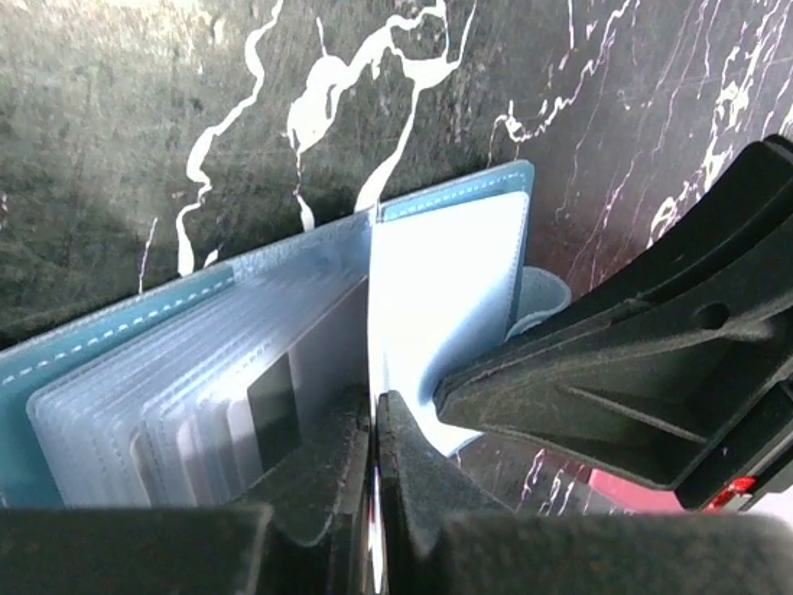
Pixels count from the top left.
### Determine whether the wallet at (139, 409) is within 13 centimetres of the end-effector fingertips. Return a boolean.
True

